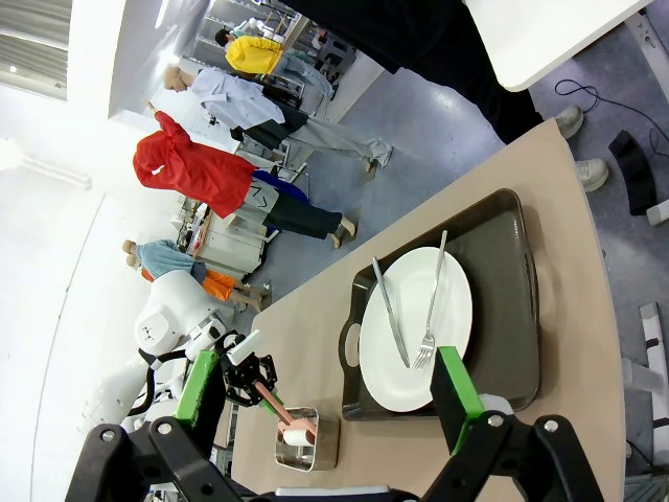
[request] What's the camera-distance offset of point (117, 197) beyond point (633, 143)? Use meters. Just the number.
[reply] 3.79
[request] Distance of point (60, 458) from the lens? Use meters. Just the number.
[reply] 3.28
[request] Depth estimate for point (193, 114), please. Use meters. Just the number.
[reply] 4.36
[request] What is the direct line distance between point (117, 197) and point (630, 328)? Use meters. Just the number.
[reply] 5.74
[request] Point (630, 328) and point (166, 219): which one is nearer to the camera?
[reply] point (630, 328)
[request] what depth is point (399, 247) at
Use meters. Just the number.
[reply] 0.64
